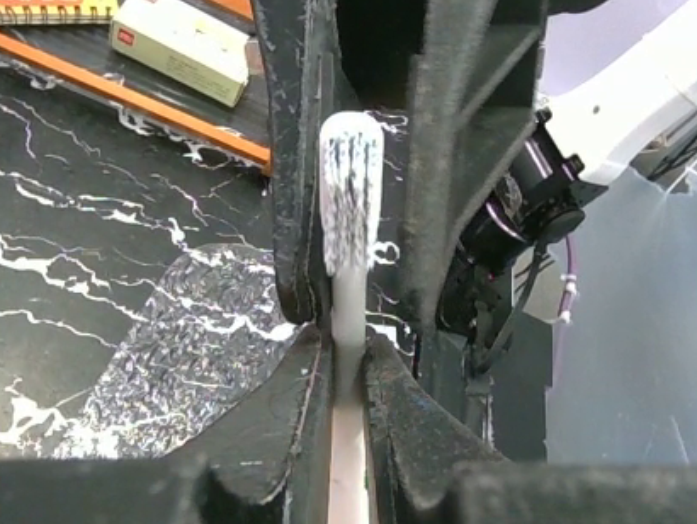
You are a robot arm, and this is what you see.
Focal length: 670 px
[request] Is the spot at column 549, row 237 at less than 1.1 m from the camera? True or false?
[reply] True
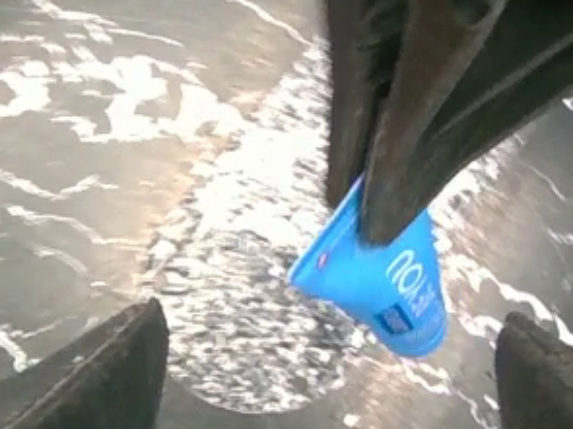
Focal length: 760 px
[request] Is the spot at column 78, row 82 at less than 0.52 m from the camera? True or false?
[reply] True
